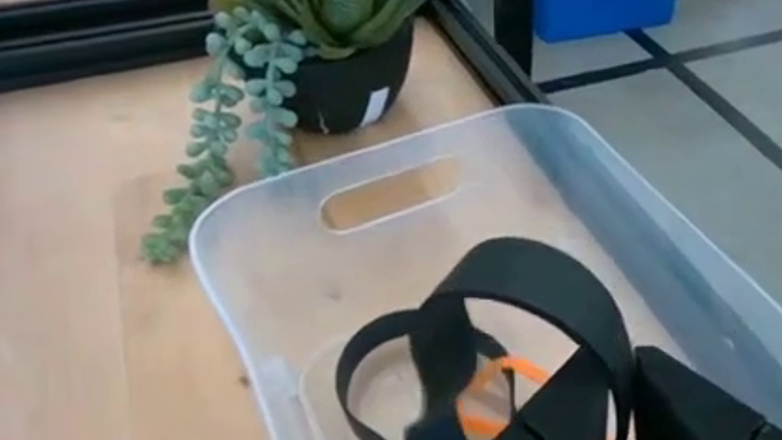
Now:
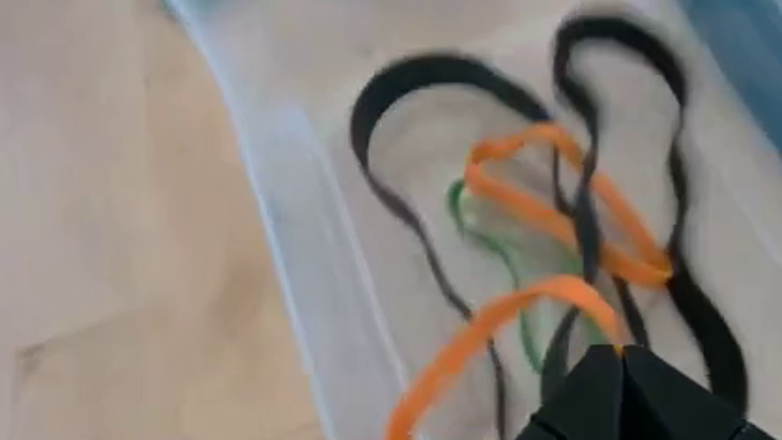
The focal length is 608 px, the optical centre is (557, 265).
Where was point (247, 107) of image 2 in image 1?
[227, 350]
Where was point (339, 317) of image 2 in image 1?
out of view
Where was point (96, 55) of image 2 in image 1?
[77, 306]
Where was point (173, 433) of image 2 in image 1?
out of view
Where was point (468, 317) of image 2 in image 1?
out of view
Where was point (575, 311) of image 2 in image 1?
out of view
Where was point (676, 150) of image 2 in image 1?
hidden
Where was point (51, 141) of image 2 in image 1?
[24, 392]
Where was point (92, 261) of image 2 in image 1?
out of view
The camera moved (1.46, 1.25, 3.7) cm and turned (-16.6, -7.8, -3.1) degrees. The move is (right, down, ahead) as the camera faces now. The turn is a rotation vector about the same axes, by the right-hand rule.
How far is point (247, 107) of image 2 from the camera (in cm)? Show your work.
In image 1: (227, 350)
Lens distortion: small
With the camera's turn undone = (227, 350) rotated by (16.6, 7.8, 3.1) degrees = (327, 158)
Disparity in x = 327 - 247 = 80 px
Pixels from centre = 327 - 557 = -230 px
Depth = (focal length × move right - pixels from centre × move ahead) / disparity = (608 × 1.46 - (-230) × 3.7) / 80 = (887.68 - (-851)) / 80 = 1738.68 / 80 = 21.7 cm
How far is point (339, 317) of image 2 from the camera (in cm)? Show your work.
In image 1: out of view, so can't triangulate
Depth by eye ≈ 18.3 cm
